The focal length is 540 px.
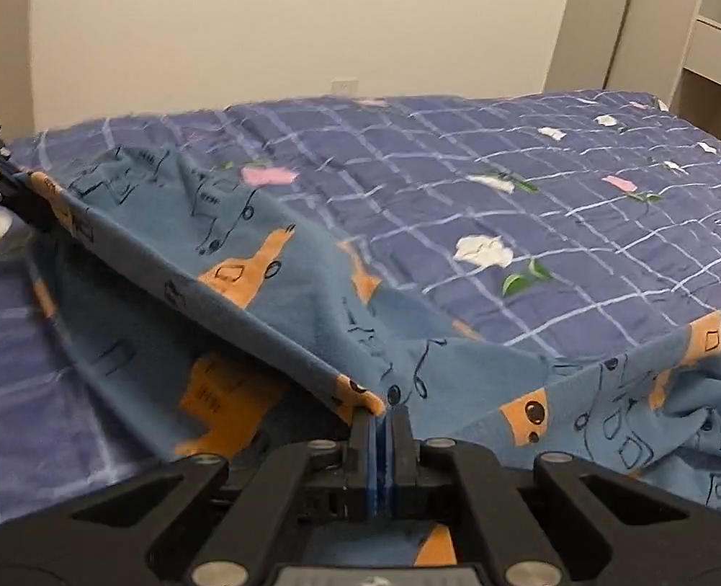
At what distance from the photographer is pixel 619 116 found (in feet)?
3.05

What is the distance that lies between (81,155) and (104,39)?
0.90m

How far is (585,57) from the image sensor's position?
1.80 m

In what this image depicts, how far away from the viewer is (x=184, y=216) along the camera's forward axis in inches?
12.26

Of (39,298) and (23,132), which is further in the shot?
(23,132)

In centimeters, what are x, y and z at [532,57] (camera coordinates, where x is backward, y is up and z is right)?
(-186.7, 92.1, 66.6)

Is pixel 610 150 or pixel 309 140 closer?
pixel 309 140

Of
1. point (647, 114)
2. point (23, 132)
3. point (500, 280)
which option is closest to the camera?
point (500, 280)

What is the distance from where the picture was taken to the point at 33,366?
0.24 m

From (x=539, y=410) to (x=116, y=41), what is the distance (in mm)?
1325

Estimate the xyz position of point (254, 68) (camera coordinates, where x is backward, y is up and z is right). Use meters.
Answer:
(-1.365, 0.618, -0.295)

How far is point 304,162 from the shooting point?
0.49 meters

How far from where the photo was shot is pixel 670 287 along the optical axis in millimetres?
415

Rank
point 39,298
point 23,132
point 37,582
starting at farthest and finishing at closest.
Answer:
point 23,132, point 39,298, point 37,582

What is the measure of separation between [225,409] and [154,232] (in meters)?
0.14

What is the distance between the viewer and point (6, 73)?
0.70 meters

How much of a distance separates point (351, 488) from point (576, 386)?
5.76 inches

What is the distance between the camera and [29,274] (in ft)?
0.96

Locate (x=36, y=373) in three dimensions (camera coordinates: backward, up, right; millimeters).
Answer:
(-238, -41, -168)

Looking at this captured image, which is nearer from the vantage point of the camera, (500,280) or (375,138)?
(500,280)

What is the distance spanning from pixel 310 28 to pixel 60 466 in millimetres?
1433

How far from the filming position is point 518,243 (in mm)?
421

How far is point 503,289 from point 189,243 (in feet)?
0.69
